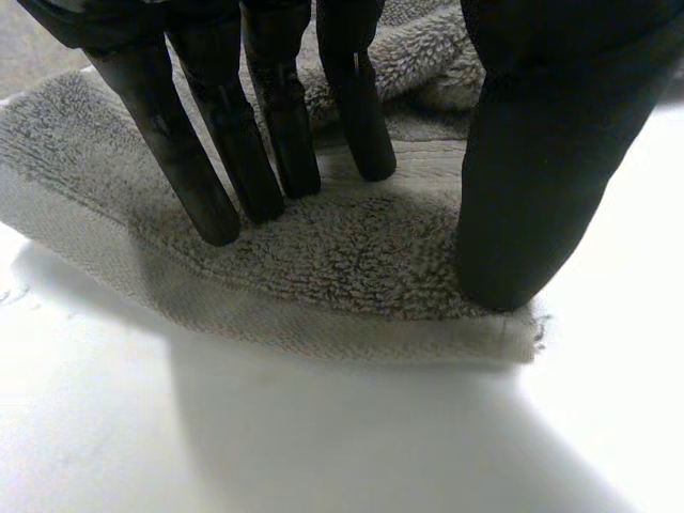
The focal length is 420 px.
> Pixel (x=46, y=53) closer than 0.4 m to the lens? Answer yes or no.
No
> Quick one: depth of pixel (x=39, y=64)? (in m)
About 0.578 m
> Find the distance between pixel (x=46, y=53) and pixel (x=39, y=64). (in m)
About 0.019 m
